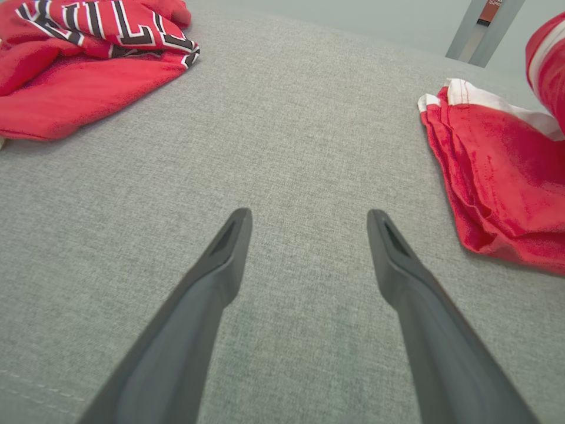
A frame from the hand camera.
1. I want to know how far point column 477, row 148 is from the camera.
Options: 8.5 cm | 18.7 cm | 3.9 cm
18.7 cm
2. Which sits further from the lens, point column 189, row 88 or point column 238, row 144?
Options: point column 189, row 88 | point column 238, row 144
point column 189, row 88
3. Which one is closer to the lens, point column 286, row 281 or point column 455, row 174, in this image?
Options: point column 286, row 281 | point column 455, row 174
point column 286, row 281
4. camera to point column 256, row 195 distance pls
Options: 29.3 cm | 17.6 cm | 10.6 cm | 6.4 cm
17.6 cm
5. Work out how far point column 122, row 93 is from the camera's viewpoint.
Options: 12.9 cm | 20.7 cm | 8.1 cm | 5.1 cm
20.7 cm
6. What's the straight distance from point column 238, row 144 over to point column 122, row 93?
Options: 9.2 cm | 6.3 cm
9.2 cm
